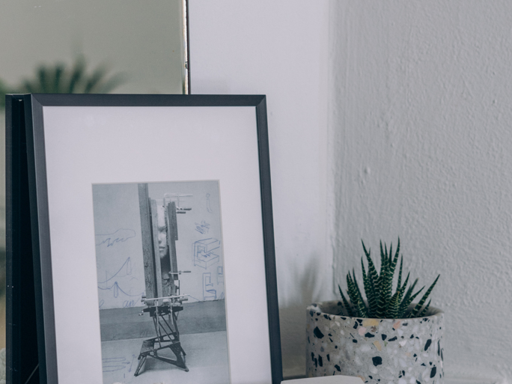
Q1. Work out how far the terrazzo planter located at [385, 379] is from the camera's viewpoint. Report lengths in cm. Leave out the unit.
A1. 98.7

Q2. Work out how far the framed artwork located at [142, 250] is from the camera's viewpoint. Report lengths in cm. Leave out the unit.
A2. 99.6

Q3. Work out how far the black picture frame located at [39, 245] is from the camera's viewpoint. Report lengths in cm. Leave out the unit.
A3. 94.4

Q4. Work out how far the spot at [456, 226] is from the camera's viewpoint. Report lengths in cm. Leave out the unit.
A4. 107.4

Q5. Work out how far the spot at [373, 26] is from the camera's viewpoint. Report lengths in cm. Leave out the unit.
A5. 112.7

Q6. Work out how far the spot at [455, 207] is from the camera's viewpoint. Report lengths in cm. Leave out the unit.
A6. 107.5

